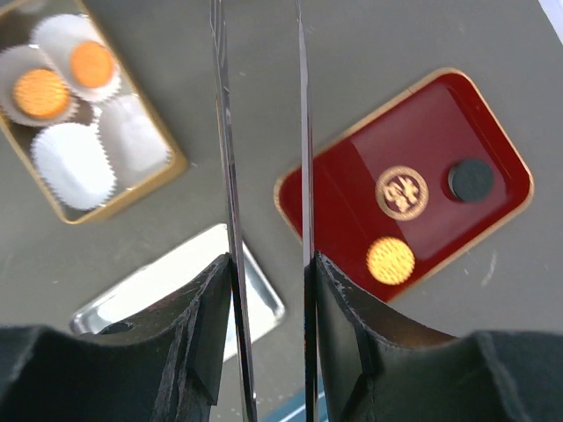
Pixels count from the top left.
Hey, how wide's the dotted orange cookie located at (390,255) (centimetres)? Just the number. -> 5.0
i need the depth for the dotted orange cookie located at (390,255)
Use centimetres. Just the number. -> 35.4
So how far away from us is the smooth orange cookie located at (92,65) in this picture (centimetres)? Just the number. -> 33.6
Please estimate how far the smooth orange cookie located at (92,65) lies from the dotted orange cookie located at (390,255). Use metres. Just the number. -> 0.353
